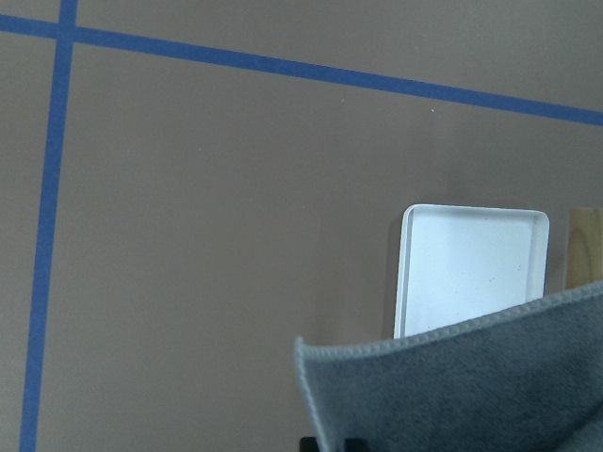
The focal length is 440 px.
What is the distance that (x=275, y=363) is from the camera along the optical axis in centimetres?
30.0

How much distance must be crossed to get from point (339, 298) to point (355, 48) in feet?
0.56

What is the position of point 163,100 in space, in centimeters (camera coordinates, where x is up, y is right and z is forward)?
(8.2, -8.9, 28.1)

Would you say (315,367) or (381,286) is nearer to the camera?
(315,367)

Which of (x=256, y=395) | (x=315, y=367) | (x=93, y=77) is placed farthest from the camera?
(x=256, y=395)

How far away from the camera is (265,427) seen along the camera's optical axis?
30.2 centimetres

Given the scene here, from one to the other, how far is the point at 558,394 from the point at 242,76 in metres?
0.25

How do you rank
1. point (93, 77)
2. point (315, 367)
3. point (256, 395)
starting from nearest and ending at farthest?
point (315, 367) < point (93, 77) < point (256, 395)

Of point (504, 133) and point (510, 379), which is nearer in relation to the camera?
point (510, 379)

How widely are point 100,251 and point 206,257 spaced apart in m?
0.07

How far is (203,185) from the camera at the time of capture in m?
0.29

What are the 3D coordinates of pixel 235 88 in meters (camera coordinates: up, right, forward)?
(0.092, -0.044, 0.287)

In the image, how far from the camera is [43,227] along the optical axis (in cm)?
27.5

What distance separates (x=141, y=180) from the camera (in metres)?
0.28

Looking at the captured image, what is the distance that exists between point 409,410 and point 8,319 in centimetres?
25.1

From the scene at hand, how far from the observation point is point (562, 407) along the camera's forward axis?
180 mm

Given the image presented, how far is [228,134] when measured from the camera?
0.945 feet

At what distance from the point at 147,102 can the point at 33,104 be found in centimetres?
6.8

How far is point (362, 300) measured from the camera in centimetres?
30.6

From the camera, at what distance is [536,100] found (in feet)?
1.04

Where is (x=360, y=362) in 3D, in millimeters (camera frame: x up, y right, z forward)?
(-52, 23, 172)

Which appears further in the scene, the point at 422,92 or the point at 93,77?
the point at 422,92

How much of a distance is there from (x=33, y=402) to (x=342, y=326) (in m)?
0.21
